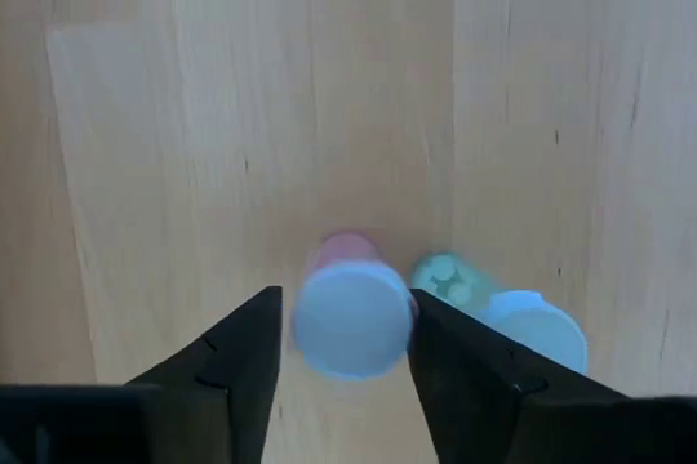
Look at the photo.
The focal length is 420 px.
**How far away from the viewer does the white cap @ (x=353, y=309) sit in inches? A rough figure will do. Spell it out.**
Four inches.

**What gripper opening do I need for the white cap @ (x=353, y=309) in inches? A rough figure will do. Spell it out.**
One inch.

